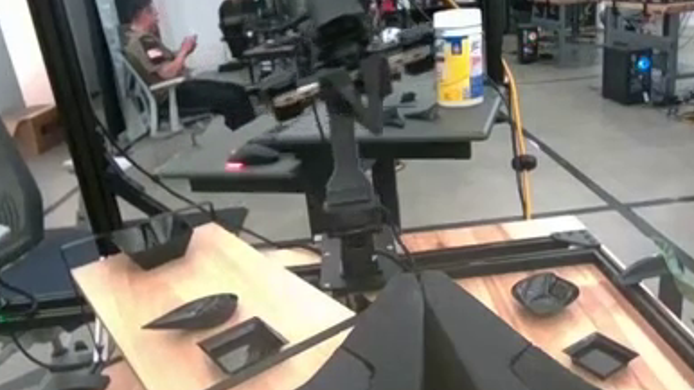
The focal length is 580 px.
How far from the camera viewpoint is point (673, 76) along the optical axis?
4723 millimetres

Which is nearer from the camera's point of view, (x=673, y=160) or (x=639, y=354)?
(x=639, y=354)

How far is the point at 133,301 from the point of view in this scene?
636mm

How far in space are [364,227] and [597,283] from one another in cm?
35.2

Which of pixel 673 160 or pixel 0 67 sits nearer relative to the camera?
pixel 673 160

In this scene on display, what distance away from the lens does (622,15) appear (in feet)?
16.965

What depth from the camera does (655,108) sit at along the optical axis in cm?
482.2

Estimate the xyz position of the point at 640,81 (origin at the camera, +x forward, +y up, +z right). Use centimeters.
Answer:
(492.2, 97.4, 253.3)

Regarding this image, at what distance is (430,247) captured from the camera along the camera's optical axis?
99.9 centimetres

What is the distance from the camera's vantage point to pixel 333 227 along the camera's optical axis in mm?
872

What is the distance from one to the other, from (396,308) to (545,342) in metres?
0.703

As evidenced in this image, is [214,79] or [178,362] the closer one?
[178,362]

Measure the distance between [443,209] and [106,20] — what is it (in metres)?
3.785

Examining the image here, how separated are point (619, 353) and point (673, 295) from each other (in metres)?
0.175

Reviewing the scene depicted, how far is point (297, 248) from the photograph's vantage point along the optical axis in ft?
3.485

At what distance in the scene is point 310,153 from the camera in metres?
1.305

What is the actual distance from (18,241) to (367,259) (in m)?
1.119

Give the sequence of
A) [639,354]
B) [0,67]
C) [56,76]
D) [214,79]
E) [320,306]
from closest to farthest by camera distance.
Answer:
[320,306] → [639,354] → [56,76] → [214,79] → [0,67]

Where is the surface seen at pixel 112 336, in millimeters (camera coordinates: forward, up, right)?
(574, -139, -229)

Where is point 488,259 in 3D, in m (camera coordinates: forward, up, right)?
(0.920, -0.103, 0.225)

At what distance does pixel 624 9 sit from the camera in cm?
511.9

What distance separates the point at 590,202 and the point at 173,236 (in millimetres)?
2972

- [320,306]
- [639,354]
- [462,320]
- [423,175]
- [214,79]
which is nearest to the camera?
[462,320]
